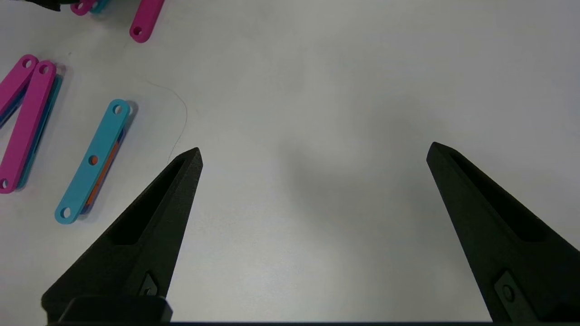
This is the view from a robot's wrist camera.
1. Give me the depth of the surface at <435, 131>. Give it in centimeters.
24.6 centimeters from the camera.
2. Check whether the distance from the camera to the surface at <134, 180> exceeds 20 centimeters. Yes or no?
Yes.
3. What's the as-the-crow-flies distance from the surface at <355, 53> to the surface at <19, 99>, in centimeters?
That's roughly 32.6 centimeters.
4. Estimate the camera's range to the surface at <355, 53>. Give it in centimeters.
The depth is 26.5 centimeters.
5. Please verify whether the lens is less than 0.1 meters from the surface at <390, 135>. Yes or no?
No.
